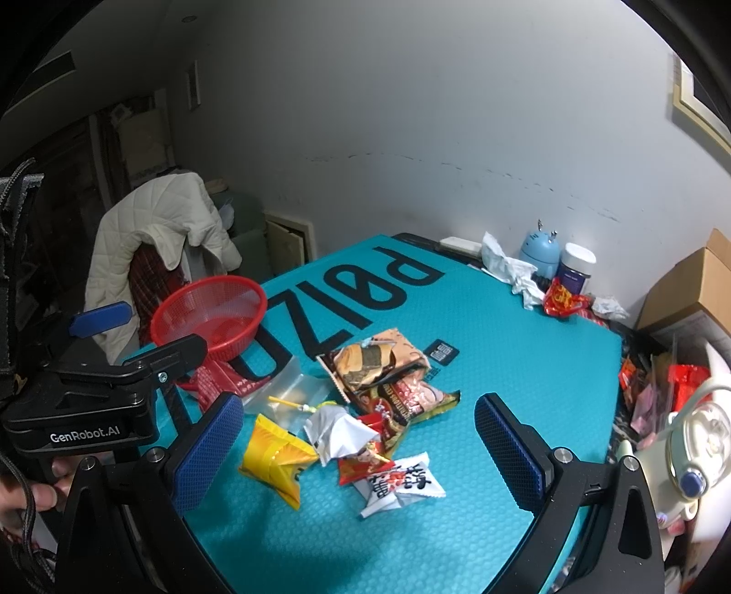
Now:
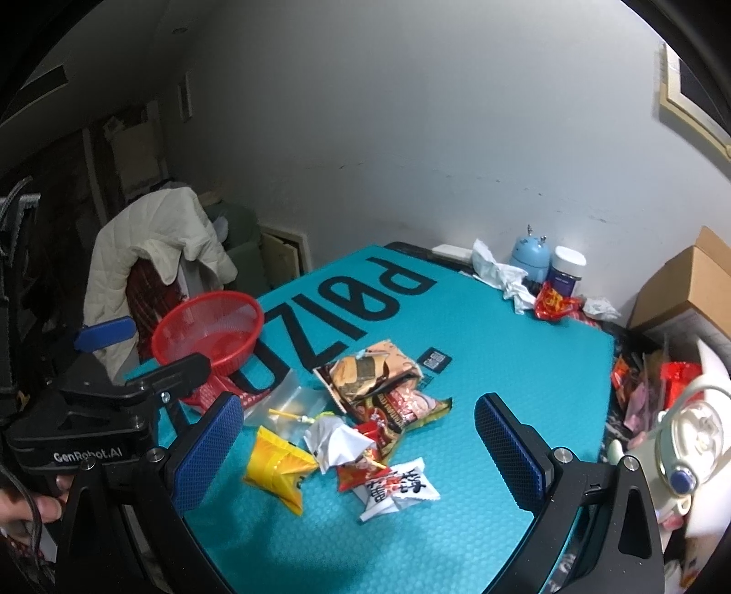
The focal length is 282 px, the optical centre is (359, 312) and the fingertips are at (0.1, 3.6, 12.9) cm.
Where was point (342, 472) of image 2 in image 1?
[343, 464]
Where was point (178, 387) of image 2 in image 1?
[175, 367]
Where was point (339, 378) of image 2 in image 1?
[343, 366]
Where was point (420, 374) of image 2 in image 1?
[427, 365]
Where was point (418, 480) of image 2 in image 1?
[423, 476]
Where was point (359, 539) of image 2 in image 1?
[359, 536]
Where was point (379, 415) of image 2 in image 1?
[384, 406]
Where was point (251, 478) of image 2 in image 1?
[247, 468]
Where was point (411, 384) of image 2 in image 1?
[418, 375]
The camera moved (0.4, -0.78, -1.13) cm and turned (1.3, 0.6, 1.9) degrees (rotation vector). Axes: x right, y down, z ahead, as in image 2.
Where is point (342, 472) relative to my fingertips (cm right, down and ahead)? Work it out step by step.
In image 1: (343, 464)
Lens distortion: too large to triangulate
Depth by eye: about 24.2 cm
Right of the camera: about -1.7 cm
Down from the camera: about 15.5 cm
From the fingertips = (right, down, depth) - fingertips = (-1.7, 15.5, 24.2) - (0.1, 3.6, 12.9) = (-1.8, 11.9, 11.3) cm
Between the fingers? no
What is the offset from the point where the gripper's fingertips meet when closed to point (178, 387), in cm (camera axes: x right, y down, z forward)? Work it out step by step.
In image 1: (175, 367)
Lens distortion: too large to triangulate
Depth by eye: about 11.1 cm
Right of the camera: about -8.6 cm
Down from the camera: about 3.6 cm
From the fingertips = (right, down, depth) - fingertips = (-8.6, 3.6, 11.1) - (0.1, 3.6, 12.9) = (-8.7, 0.0, -1.8) cm
Between the fingers? no
